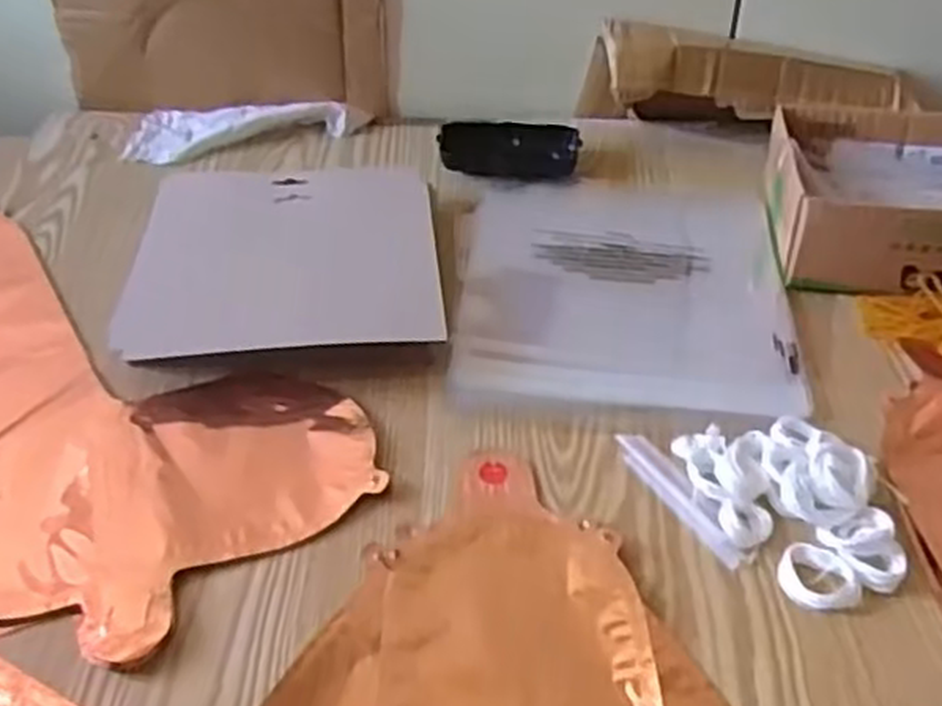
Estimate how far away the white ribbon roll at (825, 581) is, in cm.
44.1
